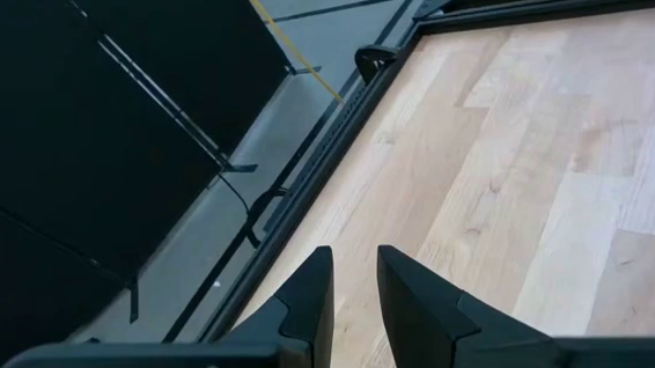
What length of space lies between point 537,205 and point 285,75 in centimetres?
236.6

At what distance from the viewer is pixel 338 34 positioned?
2696 millimetres

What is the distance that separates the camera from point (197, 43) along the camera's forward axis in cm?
204.4

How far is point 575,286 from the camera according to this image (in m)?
0.285

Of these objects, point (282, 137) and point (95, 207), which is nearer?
point (95, 207)

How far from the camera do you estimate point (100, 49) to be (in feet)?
5.643

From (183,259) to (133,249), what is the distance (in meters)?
0.317

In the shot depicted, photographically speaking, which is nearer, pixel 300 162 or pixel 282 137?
pixel 300 162

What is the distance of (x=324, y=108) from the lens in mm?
2207

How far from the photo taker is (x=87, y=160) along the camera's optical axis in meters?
1.789

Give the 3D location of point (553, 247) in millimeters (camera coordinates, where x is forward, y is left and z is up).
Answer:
(310, -186, -52)

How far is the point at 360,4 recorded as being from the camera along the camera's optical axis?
2.837 m

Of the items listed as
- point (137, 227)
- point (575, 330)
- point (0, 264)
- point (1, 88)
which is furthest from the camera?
point (137, 227)

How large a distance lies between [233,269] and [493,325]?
1828mm

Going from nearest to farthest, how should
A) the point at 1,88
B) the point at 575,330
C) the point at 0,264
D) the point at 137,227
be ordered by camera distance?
1. the point at 575,330
2. the point at 1,88
3. the point at 0,264
4. the point at 137,227

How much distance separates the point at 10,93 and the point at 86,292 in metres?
1.064

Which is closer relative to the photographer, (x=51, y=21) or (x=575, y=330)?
(x=575, y=330)

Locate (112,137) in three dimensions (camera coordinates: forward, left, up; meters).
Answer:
(1.844, 1.078, 0.235)

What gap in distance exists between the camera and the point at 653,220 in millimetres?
288

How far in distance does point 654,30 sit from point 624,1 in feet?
0.176

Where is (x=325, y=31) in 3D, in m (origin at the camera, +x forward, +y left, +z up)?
(2.834, 0.016, 1.142)

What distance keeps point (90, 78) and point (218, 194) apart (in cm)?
88.5

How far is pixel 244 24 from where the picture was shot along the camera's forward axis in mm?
2236
